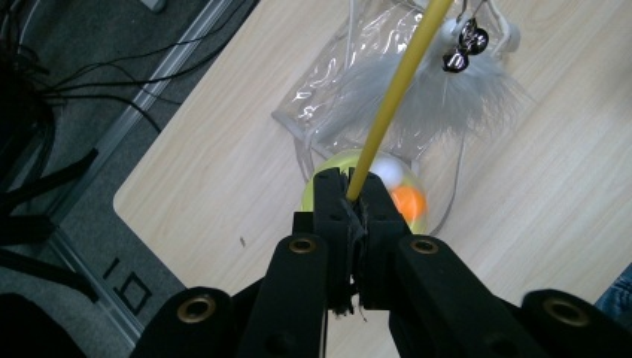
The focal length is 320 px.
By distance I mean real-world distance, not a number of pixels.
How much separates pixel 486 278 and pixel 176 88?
1.20m

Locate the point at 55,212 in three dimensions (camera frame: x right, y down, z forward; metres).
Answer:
(-1.043, 0.138, 1.290)

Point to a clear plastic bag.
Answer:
(351,75)

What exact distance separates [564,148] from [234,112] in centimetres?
44.4

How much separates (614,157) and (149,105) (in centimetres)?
133.8

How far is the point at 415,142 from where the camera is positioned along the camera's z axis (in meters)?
0.43

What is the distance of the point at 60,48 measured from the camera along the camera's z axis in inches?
53.25

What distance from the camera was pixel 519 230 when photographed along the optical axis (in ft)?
1.30

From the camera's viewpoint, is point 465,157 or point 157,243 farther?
point 157,243

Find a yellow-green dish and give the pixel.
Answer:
(309, 199)

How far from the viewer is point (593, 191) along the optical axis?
38.5 cm

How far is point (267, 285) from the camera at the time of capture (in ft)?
0.20

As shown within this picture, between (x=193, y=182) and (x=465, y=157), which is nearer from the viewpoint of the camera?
(x=465, y=157)

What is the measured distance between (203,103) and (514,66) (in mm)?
443

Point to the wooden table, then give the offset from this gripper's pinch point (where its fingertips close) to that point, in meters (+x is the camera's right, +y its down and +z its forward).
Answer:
[224, 157], offset (-0.146, -0.038, 0.374)

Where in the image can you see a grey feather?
[455, 96]

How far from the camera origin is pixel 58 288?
1.26 meters

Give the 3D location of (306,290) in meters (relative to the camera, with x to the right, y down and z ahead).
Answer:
(-0.002, 0.021, 0.061)

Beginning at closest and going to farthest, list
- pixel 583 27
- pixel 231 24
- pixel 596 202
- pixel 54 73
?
pixel 596 202 → pixel 583 27 → pixel 231 24 → pixel 54 73

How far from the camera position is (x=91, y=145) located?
1285 millimetres

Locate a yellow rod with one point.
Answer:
(395, 97)

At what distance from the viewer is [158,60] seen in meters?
1.25
